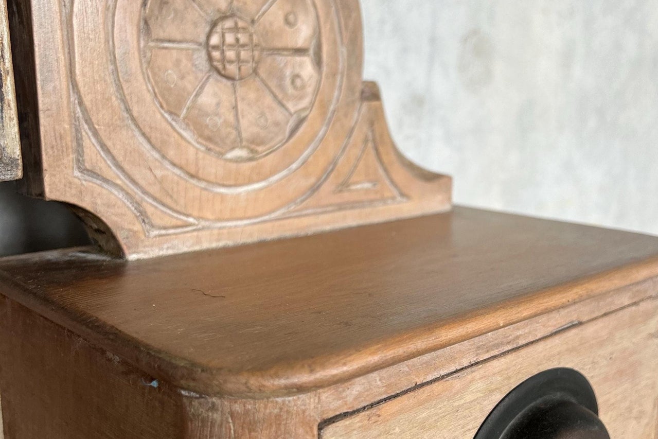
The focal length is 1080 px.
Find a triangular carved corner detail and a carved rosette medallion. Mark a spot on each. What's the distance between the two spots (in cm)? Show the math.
Triangular carved corner detail: pixel (377, 171), depth: about 54.4 cm
Carved rosette medallion: pixel (231, 44), depth: about 47.0 cm
Gap across the image: about 8.1 cm
Depth gap = 54.4 - 47.0 = 7.4 cm
Total distance = sqrt(gap across the image^2 + depth gap^2) = sqrt(8.1^2 + 7.4^2) = 11.0 cm
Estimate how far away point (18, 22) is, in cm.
41.3
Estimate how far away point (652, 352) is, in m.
0.493
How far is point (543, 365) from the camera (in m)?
0.426
